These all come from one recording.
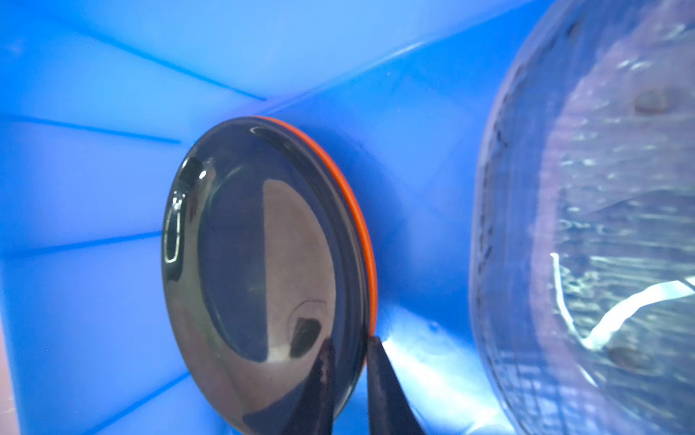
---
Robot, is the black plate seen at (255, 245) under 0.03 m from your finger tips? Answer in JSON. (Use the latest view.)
{"result": false}

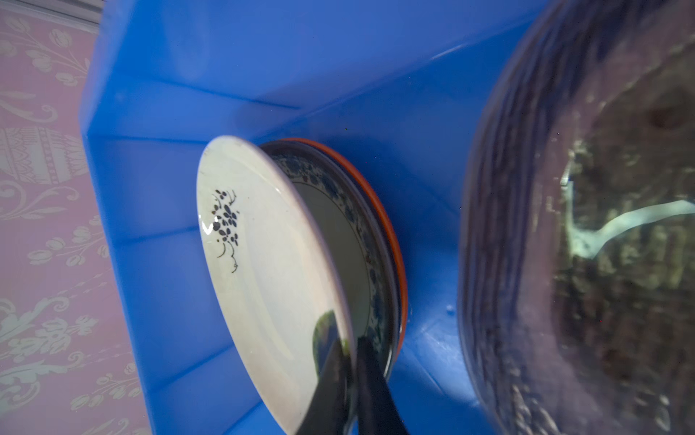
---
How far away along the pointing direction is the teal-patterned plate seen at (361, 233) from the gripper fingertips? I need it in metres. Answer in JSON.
{"result_m": 0.033}

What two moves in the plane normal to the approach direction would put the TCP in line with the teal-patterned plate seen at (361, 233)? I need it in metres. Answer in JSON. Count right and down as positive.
{"right_m": 0.007, "down_m": -0.030}

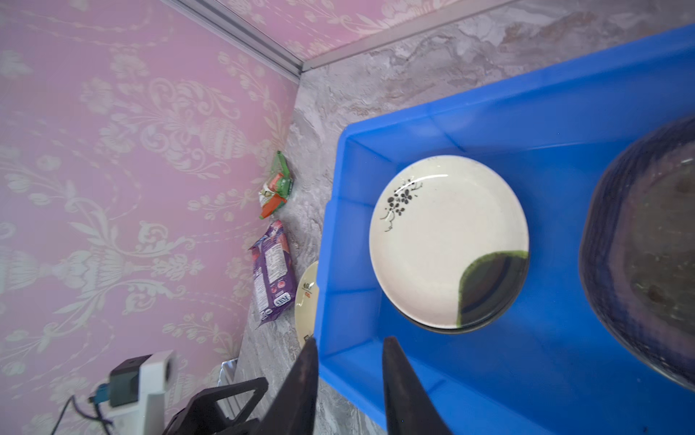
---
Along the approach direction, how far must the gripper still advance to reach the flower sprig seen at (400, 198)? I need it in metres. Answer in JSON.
{"result_m": 0.193}

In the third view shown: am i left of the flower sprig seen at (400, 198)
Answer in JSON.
{"result": true}

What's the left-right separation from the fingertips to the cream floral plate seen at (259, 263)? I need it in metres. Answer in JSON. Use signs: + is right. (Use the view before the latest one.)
{"right_m": -0.058}

